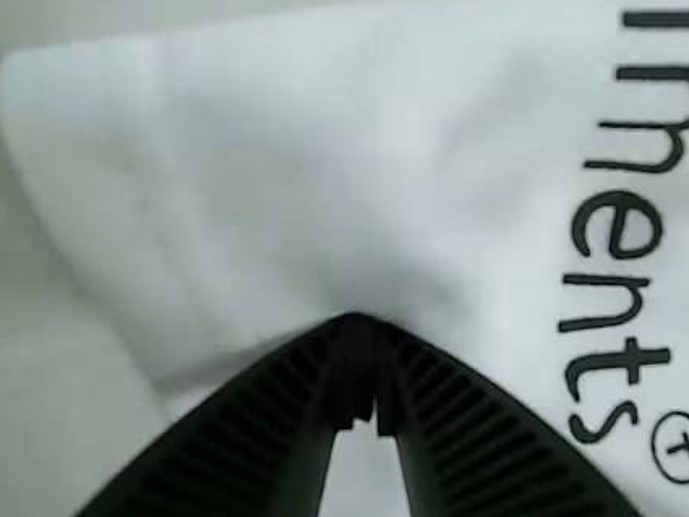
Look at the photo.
<question>Let me check the distance from point column 422, row 162 to point column 618, row 206. Measure in m.</question>
<answer>0.036</answer>
<question>How far away does point column 394, row 355 sit from the point where this was shot, in m?</question>
<answer>0.115</answer>
<question>What is the distance between the camera and point column 618, row 206, in m?</question>
<answer>0.119</answer>
<question>Depth to point column 247, row 342, please. Measure in m.</question>
<answer>0.129</answer>
<question>Distance of point column 422, row 162 from the lens, in m?</question>
<answer>0.109</answer>
<question>How far back from the lens is point column 214, row 232, in m?</question>
<answer>0.120</answer>
<question>Measure point column 214, row 232 to point column 156, row 51, straight line. Measure in m.</question>
<answer>0.029</answer>
